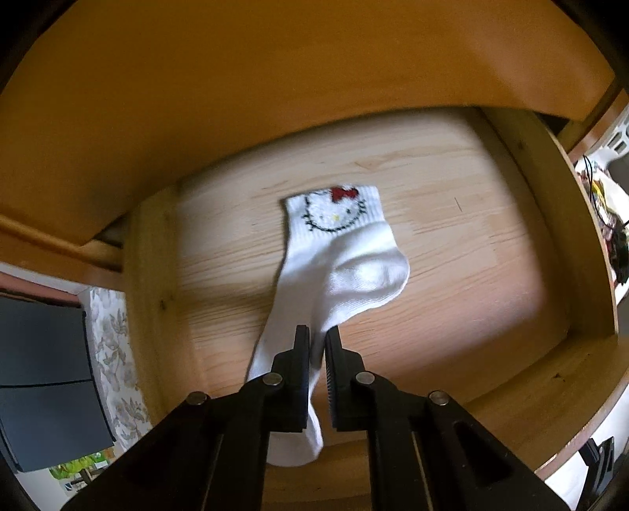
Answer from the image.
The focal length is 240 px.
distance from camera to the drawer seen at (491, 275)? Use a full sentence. Looking through the camera, the drawer seen at (491, 275) is about 18.1 cm away.
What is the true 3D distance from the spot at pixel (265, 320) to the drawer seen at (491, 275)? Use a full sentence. In the real scene, the spot at pixel (265, 320) and the drawer seen at (491, 275) are separated by 21.2 cm, point to point.
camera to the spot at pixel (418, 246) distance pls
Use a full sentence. The range from the camera to the spot at pixel (418, 246) is 19.6 cm.
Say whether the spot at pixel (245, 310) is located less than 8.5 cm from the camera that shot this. No.
